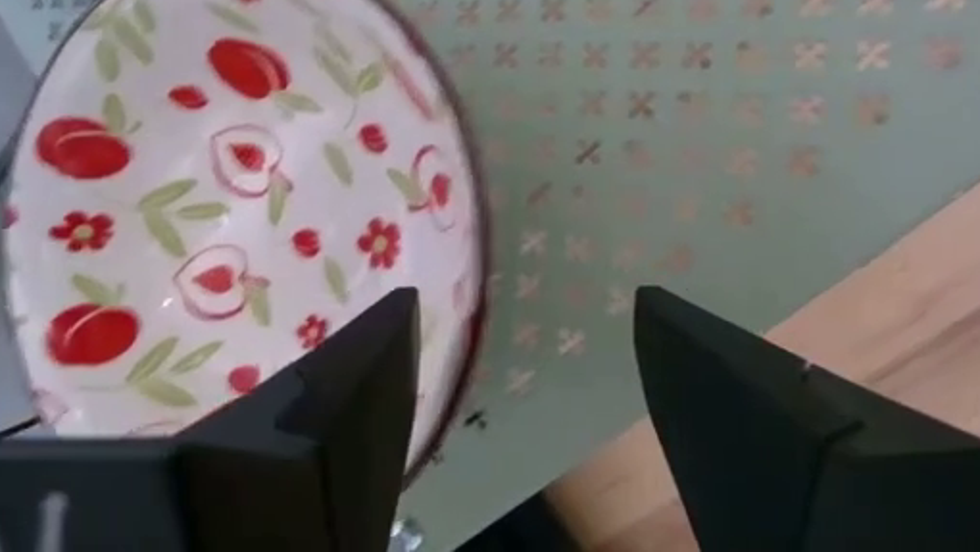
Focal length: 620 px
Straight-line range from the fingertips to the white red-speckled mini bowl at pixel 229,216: 8.5 centimetres.
